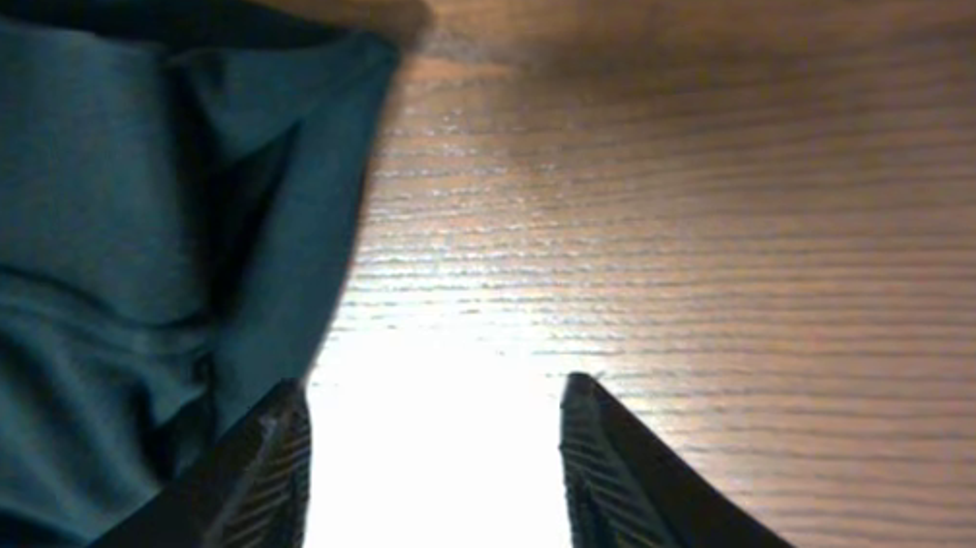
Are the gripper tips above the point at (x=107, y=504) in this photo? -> Yes.
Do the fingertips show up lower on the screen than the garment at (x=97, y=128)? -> Yes.
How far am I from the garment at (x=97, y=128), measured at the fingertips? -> Measured at the fingertips, my distance to the garment is 0.124 metres.
